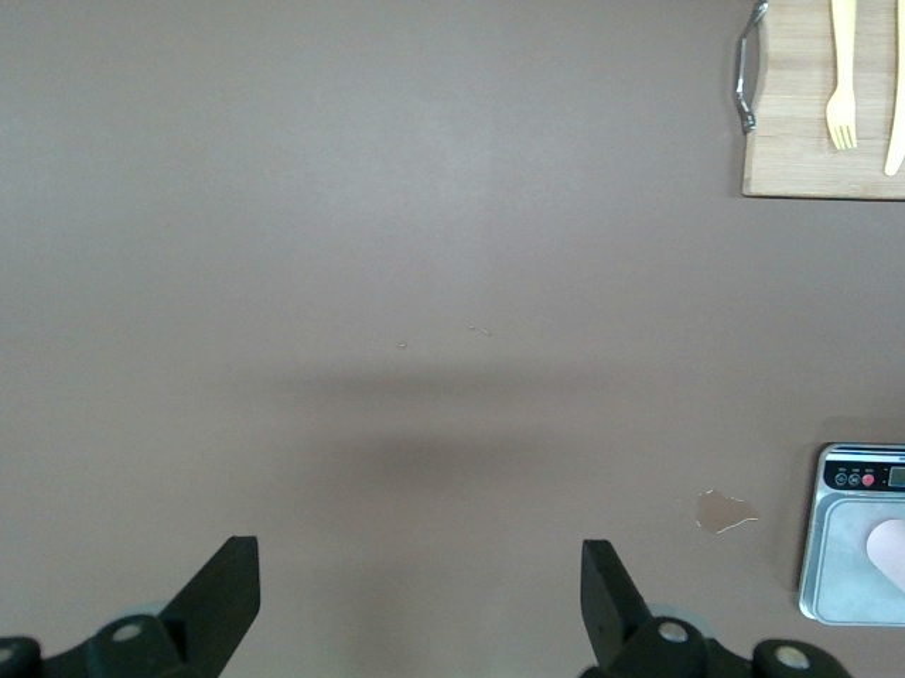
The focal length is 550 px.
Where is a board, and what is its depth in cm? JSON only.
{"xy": [799, 127], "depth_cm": 52.6}
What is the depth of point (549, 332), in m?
0.566
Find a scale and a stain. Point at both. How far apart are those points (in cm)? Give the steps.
Scale: at (849, 545), depth ≈ 57.3 cm
Stain: at (726, 512), depth ≈ 60.2 cm
Difference across the image ≈ 12.0 cm
Depth difference = 60.2 - 57.3 = 2.9 cm
Total distance = √(difference across the image² + depth difference²) = √(12.0² + 2.9²) = 12.3 cm
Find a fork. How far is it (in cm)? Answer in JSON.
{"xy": [842, 79], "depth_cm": 51.4}
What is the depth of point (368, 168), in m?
0.535
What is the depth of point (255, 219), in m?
0.542
